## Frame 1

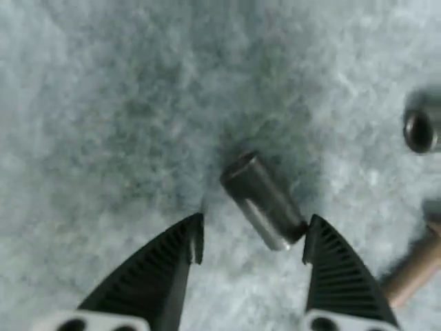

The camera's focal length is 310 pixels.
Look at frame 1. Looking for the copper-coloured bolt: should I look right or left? right
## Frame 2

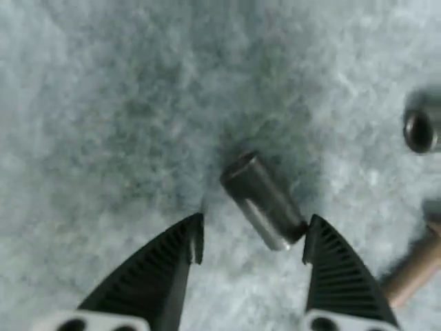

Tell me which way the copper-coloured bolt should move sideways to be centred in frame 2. left
